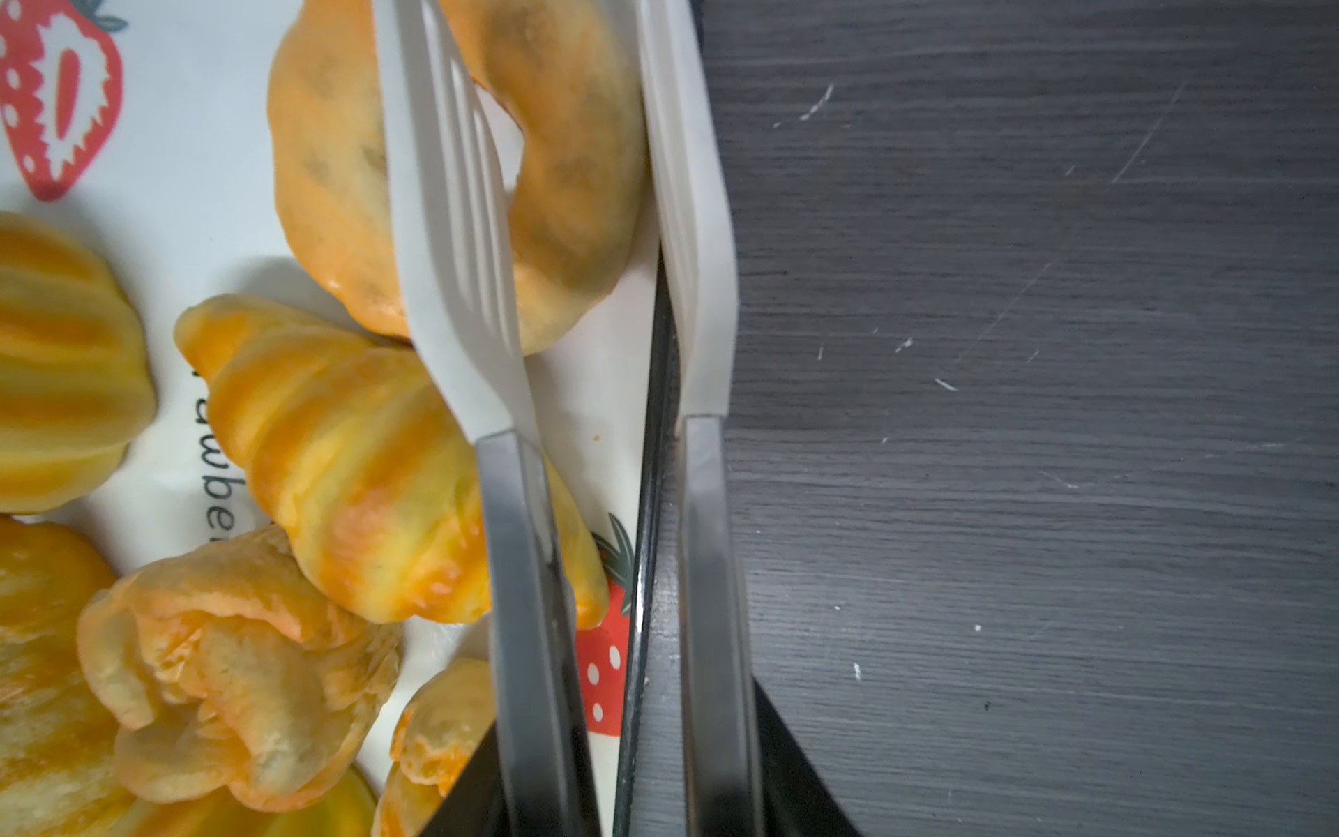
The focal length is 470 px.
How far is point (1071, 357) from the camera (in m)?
0.144
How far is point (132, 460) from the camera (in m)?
0.174
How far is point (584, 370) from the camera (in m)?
0.153
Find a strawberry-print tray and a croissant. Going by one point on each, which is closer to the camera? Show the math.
Strawberry-print tray: pixel (132, 82), depth ~ 14.9 cm
Croissant: pixel (337, 428), depth ~ 11.7 cm
Comparison: 11.7 < 14.9
Answer: croissant
